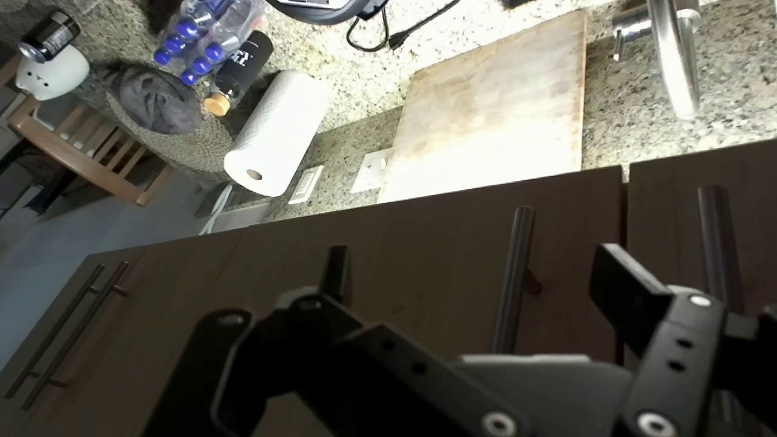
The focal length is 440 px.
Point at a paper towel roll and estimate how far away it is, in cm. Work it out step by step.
Pixel: (263, 159)
Opposite edges: (246, 188), (310, 77)
Size in the image = sqrt((310 - 246)^2 + (188 - 77)^2) = 128 px
Real size: about 32.2 cm
Distance = focal length * real size / size in the image = 440 * 32.2 / 128 = 110.7 cm
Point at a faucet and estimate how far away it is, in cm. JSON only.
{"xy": [668, 19], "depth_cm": 45.5}
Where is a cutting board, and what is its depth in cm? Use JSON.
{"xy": [489, 131], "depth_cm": 78.0}
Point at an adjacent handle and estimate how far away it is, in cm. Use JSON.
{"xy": [44, 380], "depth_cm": 56.0}
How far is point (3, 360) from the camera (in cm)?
192.6
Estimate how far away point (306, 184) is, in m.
1.17
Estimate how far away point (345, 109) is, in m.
1.19
